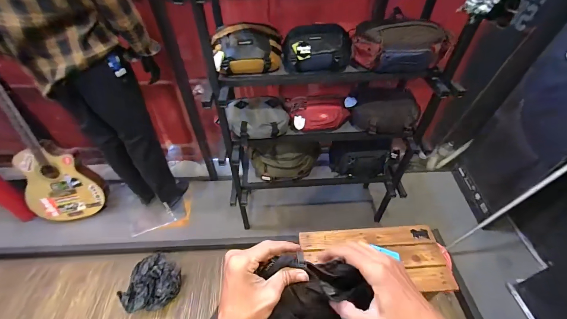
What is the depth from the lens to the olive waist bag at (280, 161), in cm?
128.2
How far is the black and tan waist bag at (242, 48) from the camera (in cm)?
91.4
